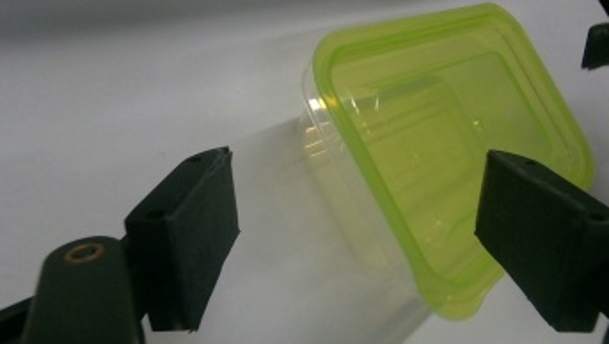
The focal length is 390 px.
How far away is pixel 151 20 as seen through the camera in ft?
0.559

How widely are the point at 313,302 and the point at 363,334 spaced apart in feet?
0.089

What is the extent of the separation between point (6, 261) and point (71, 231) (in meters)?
0.018

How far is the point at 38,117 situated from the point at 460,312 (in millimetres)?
163

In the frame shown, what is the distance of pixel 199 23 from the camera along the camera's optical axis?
0.180m

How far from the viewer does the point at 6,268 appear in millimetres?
121

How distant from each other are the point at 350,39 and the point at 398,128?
6.8cm

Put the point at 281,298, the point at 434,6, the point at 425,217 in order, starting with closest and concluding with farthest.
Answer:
the point at 281,298
the point at 425,217
the point at 434,6

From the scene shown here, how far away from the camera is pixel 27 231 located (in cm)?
12.6

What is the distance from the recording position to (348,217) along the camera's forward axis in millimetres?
180

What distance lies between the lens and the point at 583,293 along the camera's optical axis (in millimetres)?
72

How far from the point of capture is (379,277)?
176 mm

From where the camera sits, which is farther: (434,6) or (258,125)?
(434,6)

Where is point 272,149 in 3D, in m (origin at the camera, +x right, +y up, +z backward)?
(-0.014, 0.010, -0.174)

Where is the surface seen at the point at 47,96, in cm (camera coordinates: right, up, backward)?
(-9.0, 2.6, -14.3)

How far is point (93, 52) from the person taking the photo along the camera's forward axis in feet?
0.509

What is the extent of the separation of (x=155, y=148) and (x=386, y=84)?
12.1 cm

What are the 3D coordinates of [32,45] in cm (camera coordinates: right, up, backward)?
(-9.7, 4.6, -14.7)

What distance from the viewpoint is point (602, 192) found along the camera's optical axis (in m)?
0.290

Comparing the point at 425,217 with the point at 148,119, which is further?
the point at 425,217

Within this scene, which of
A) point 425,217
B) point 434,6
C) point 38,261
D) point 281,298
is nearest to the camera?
point 38,261

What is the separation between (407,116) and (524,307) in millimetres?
129
